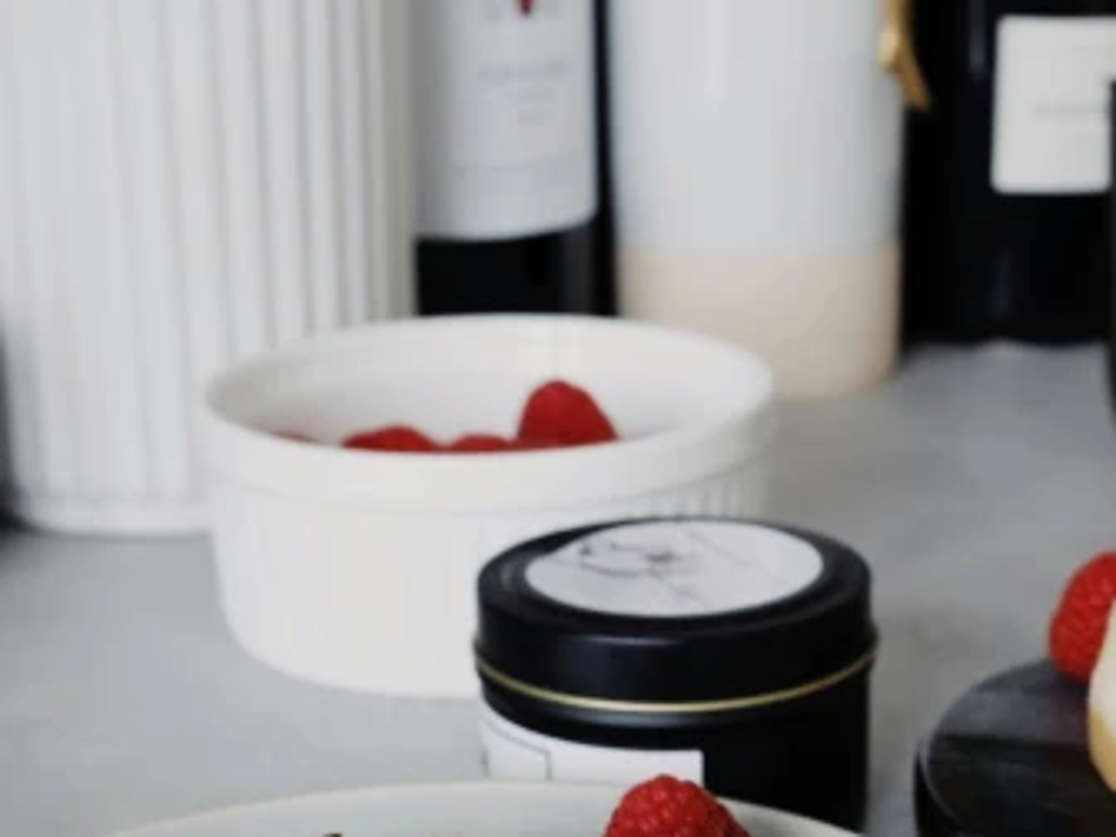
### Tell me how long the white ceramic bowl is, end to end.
13.2 cm.

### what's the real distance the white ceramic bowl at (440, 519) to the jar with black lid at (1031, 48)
31.1 cm.

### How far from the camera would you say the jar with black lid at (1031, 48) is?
113.5 cm.

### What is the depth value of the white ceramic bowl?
89.3 cm.

